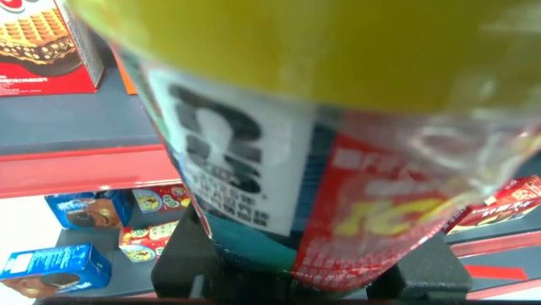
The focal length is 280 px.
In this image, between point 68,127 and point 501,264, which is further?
point 501,264

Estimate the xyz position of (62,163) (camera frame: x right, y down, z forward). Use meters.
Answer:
(-0.181, 0.007, 0.237)

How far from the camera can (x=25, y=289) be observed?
0.487m

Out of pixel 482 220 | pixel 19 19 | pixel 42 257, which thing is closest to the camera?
pixel 19 19

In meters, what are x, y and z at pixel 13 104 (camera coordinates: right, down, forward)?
(-0.255, -0.049, 0.271)

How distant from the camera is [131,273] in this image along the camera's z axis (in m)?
0.552

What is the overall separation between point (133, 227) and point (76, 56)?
38.1 centimetres

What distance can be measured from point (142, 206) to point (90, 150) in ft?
1.289

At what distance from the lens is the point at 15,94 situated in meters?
0.278

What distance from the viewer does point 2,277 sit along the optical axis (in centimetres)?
45.3

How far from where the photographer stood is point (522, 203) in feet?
2.126

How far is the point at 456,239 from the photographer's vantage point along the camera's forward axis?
67.6 cm

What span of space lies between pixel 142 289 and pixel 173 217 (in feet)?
0.494

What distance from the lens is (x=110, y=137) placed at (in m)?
0.251

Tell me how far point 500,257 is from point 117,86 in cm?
90.3

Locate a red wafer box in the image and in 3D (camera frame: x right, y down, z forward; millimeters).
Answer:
(43,47), at (-210, -98, 251)

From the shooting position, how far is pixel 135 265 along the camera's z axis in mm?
561

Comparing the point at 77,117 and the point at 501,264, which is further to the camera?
the point at 501,264
